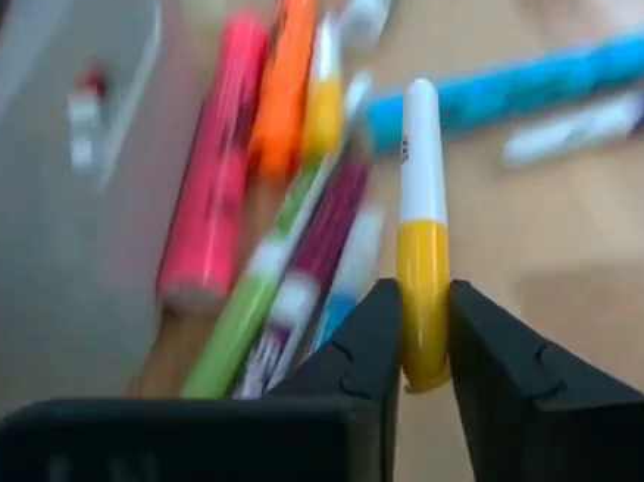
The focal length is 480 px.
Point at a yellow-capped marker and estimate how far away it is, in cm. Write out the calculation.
Position in the image: (419, 225)
Edges: (397, 236), (447, 234)
Span in pixels = sqrt((447 - 397)^2 + (236 - 234)^2) = 50 px
Physical span: about 1.2 cm
Distance from the camera = focal length * physical span / span in pixels = 480 * 1.2 / 50 = 11.5 cm
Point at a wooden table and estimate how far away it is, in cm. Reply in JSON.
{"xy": [615, 277], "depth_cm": 14.2}
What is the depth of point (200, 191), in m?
0.14
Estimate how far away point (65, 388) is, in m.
0.10
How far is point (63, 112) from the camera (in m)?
0.08
